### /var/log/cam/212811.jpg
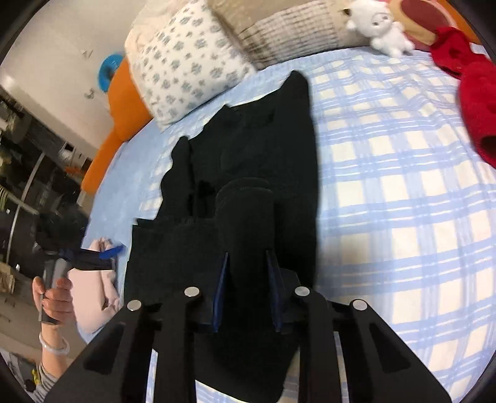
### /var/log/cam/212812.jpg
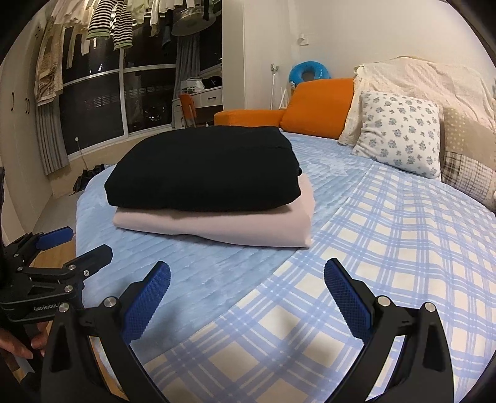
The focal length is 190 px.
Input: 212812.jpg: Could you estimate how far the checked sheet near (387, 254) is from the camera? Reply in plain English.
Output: I'd say 20.4 centimetres.
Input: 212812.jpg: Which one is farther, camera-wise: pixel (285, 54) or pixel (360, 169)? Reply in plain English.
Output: Pixel (285, 54), it's more distant.
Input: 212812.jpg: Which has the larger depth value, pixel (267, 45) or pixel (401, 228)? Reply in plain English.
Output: It's pixel (267, 45).
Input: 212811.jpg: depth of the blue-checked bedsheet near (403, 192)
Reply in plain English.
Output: About 16.1 centimetres from the camera.
